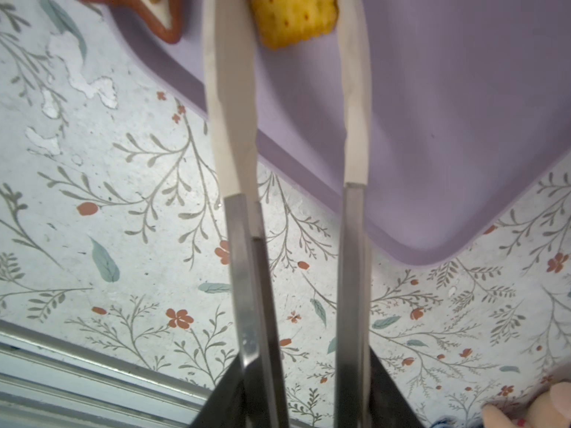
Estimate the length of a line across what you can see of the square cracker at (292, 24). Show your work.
Real size: about 3.3 cm
Edges: (256, 24), (335, 24)
Size in the image = 335 - 256 = 79 px
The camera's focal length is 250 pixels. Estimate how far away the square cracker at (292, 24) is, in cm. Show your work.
Depth = focal length * real size / size in the image = 250 * 3.3 / 79 = 10.4 cm
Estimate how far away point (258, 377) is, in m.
0.064
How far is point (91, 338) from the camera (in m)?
0.174
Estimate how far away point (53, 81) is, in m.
0.110
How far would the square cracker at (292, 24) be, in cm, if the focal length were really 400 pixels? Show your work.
Depth = focal length * real size / size in the image = 400 * 3.3 / 79 = 16.7 cm
